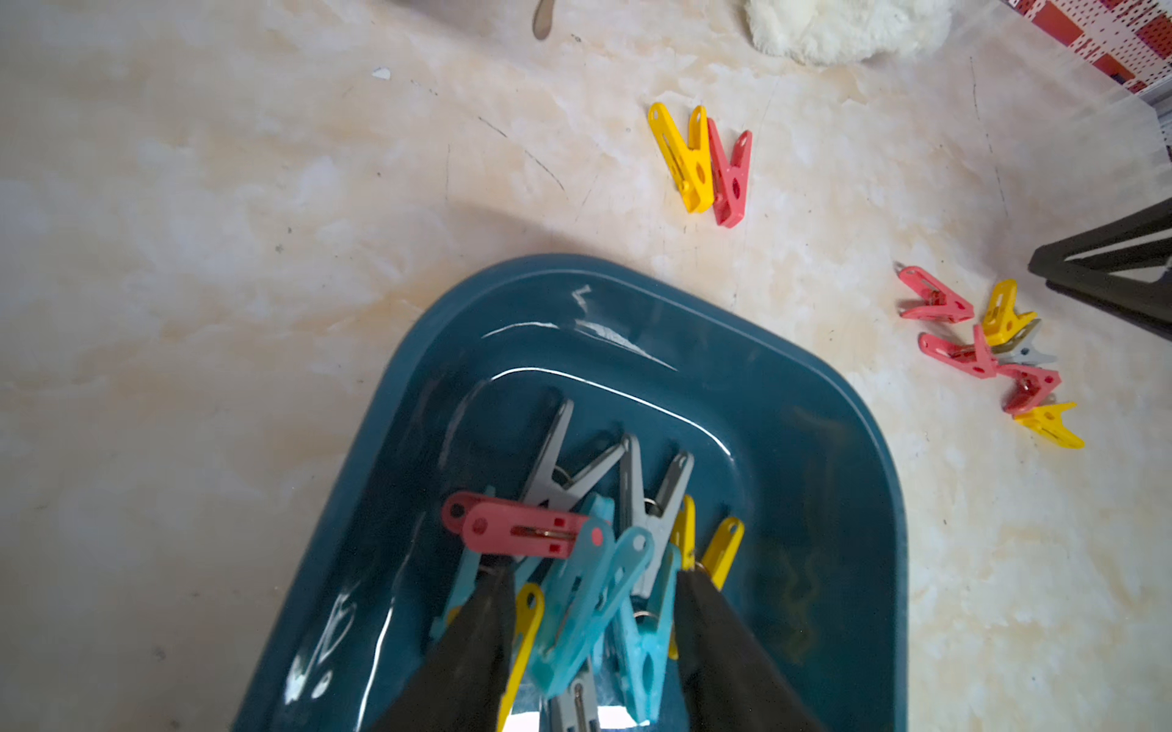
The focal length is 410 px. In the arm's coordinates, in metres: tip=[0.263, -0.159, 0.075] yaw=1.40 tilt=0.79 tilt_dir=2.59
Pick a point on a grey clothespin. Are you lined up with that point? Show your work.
Grey clothespin: at (641, 512)
Where the gripper would land if lowered vertically: (552, 564)
Offset right in the picture ≈ 0.038 m
Offset up in the picture ≈ 0.013 m
Picture right, in the arm's axes = (cos(yaw), sin(yaw)) = (cos(1.40), sin(1.40)) = (0.170, 0.985)
Picture up, in the arm's axes = (-sin(yaw), cos(yaw)) = (-0.985, 0.170)
Move = offset right × picture right + offset up × picture up = 0.038 × (0.170, 0.985) + 0.013 × (-0.985, 0.170) = (-0.006, 0.040) m
Goal = tip + move = (0.263, -0.159) + (-0.006, 0.040) = (0.257, -0.119) m
Distance to move = √((-0.006)² + 0.040²) = 0.040 m
Lined up (within 0.02 m)? 0.040 ≥ 0.02, so no
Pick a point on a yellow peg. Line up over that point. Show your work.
Yellow peg: at (1044, 418)
Where the gripper would land if lowered vertically: (552, 564)
Offset right in the picture ≈ 0.329 m
Offset up in the picture ≈ 0.057 m
Picture right, in the arm's axes = (cos(yaw), sin(yaw)) = (cos(1.40), sin(1.40)) = (0.170, 0.985)
Picture up, in the arm's axes = (-sin(yaw), cos(yaw)) = (-0.985, 0.170)
Move = offset right × picture right + offset up × picture up = 0.329 × (0.170, 0.985) + 0.057 × (-0.985, 0.170) = (0.000, 0.334) m
Goal = tip + move = (0.263, -0.159) + (0.000, 0.334) = (0.263, 0.175) m
Distance to move = √(0.000² + 0.334²) = 0.334 m
Lined up to begin with (within 0.02 m)? 0.334 ≥ 0.02, so no
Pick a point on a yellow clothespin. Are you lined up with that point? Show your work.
Yellow clothespin: at (1003, 324)
Where the gripper would land if lowered vertically: (552, 564)
Offset right in the picture ≈ 0.308 m
Offset up in the picture ≈ 0.114 m
Picture right, in the arm's axes = (cos(yaw), sin(yaw)) = (cos(1.40), sin(1.40)) = (0.170, 0.985)
Picture up, in the arm's axes = (-sin(yaw), cos(yaw)) = (-0.985, 0.170)
Move = offset right × picture right + offset up × picture up = 0.308 × (0.170, 0.985) + 0.114 × (-0.985, 0.170) = (-0.060, 0.323) m
Goal = tip + move = (0.263, -0.159) + (-0.060, 0.323) = (0.203, 0.164) m
Distance to move = √((-0.060)² + 0.323²) = 0.329 m
Lined up (within 0.02 m)? 0.329 ≥ 0.02, so no
